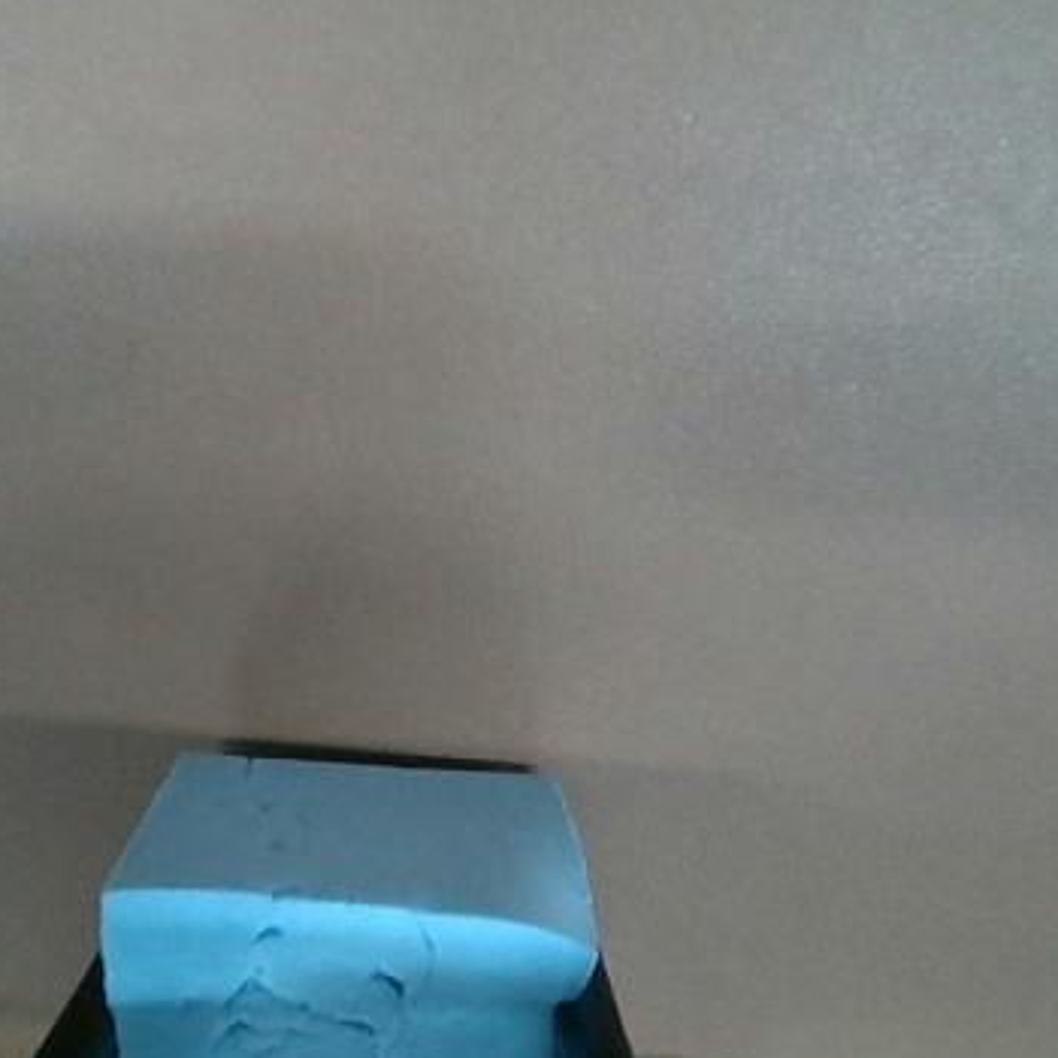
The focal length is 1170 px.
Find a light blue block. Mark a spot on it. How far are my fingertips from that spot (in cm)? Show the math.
Where the fingertips would meet: pixel (347, 995), depth ≈ 16.4 cm
Light blue block: pixel (346, 944), depth ≈ 13.4 cm
Ahead = object depth − fingertip depth = 13.4 − 16.4 = -3.0 cm
Right of the fingertips ≈ 0.2 cm
Down from the fingertips ≈ -1.7 cm
Distance = √(ahead² + right² + down²) = √((-3.0)² + 0.2² + (-1.7)²) = 3.5 cm
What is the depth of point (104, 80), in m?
0.172
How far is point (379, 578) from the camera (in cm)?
18.9
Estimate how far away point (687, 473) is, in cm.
18.3
